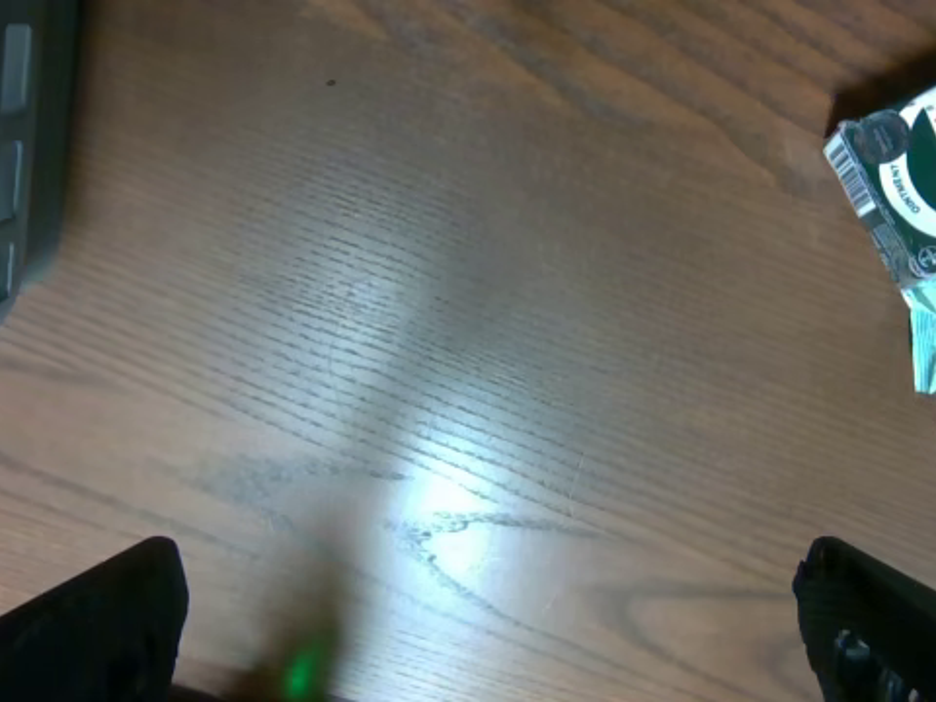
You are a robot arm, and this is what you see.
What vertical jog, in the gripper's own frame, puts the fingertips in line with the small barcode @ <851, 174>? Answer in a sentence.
Aligning the fingers with the small barcode @ <851, 174>, as seen in the wrist camera, takes a vertical move of 30 millimetres up.

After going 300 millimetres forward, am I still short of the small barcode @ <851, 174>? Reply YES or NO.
NO

